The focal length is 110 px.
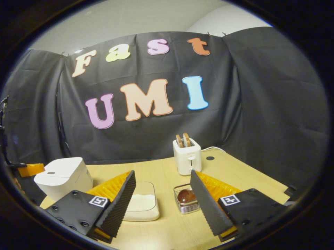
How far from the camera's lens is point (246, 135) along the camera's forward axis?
86.1 cm

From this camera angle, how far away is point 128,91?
0.78 m

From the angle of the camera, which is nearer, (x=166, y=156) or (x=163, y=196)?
(x=163, y=196)

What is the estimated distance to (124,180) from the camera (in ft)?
0.35

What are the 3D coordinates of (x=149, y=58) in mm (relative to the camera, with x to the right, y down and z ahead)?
(-144, -648, 781)

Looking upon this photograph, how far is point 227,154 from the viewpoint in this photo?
66.5 centimetres

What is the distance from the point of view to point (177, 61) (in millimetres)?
810

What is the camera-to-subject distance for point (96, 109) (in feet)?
2.54

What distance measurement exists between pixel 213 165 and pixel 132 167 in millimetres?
516

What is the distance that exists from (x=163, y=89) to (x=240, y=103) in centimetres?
73.1

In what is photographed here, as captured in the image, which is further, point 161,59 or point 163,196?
point 161,59

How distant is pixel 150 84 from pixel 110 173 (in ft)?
2.54

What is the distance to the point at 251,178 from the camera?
1.187 feet

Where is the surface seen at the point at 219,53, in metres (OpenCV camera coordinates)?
(0.548, -0.846, 0.833)

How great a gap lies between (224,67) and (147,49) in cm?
74.5

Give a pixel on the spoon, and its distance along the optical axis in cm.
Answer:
(186, 195), 27.9 cm

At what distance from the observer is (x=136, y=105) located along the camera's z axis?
0.80 meters

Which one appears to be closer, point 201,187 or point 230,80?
point 201,187
